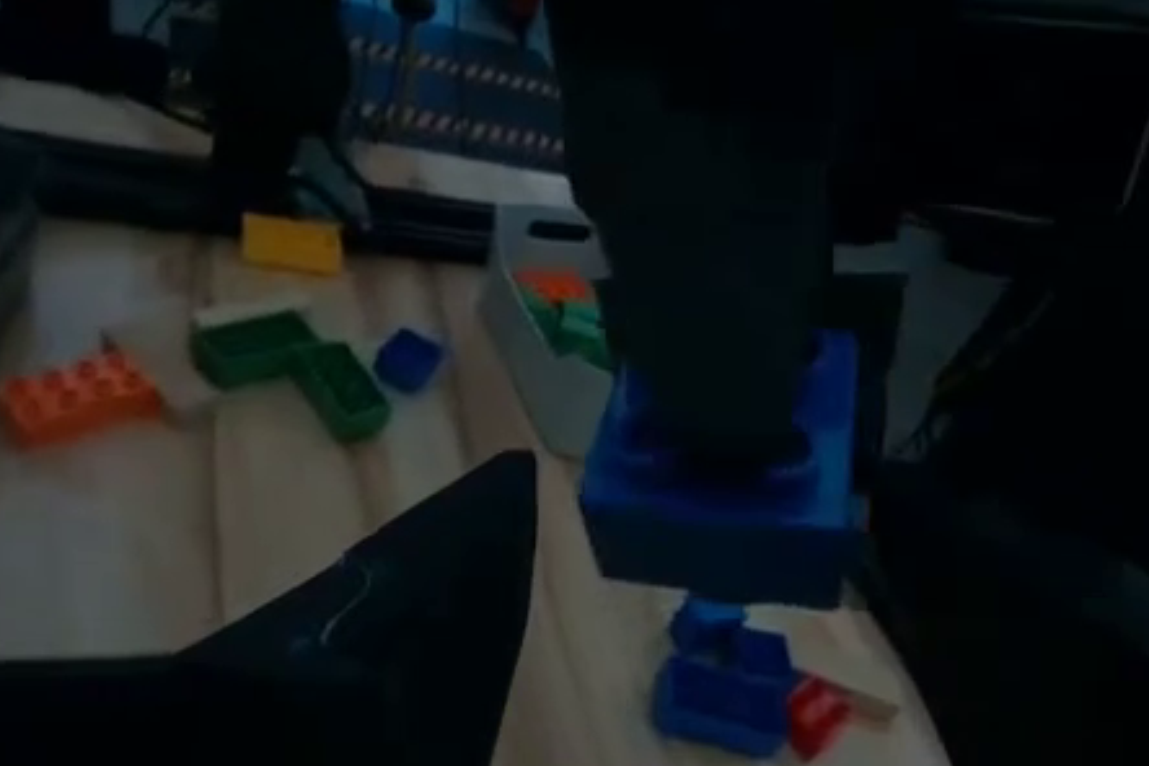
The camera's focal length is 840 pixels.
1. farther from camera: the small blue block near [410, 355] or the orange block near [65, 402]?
the small blue block
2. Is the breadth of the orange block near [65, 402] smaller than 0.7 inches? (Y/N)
N
